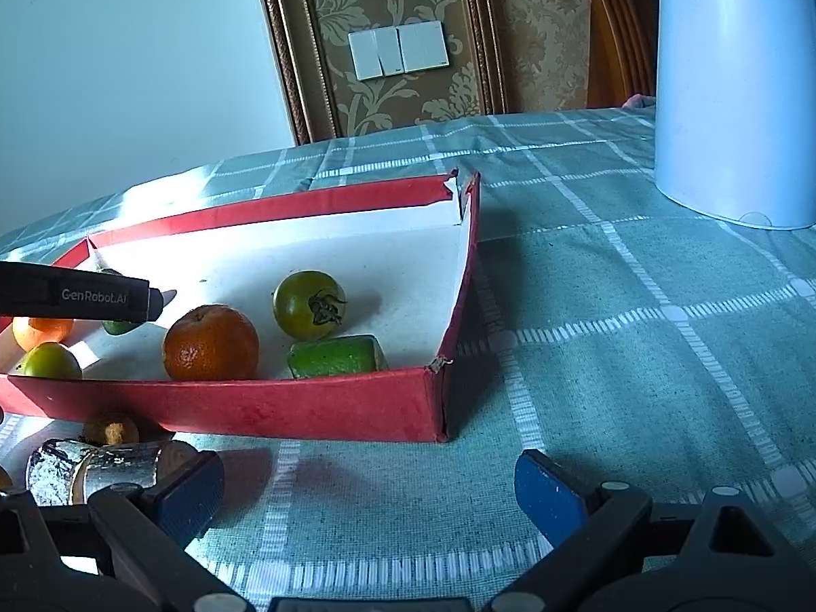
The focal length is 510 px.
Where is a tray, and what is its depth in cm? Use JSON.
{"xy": [306, 406], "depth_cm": 17.5}
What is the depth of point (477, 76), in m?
0.856
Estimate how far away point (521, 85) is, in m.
0.929
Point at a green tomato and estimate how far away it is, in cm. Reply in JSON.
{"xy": [308, 303], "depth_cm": 22.8}
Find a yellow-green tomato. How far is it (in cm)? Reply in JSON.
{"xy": [48, 360], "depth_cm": 22.7}
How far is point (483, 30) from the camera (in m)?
0.810
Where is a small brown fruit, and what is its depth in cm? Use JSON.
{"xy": [112, 429], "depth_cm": 19.0}
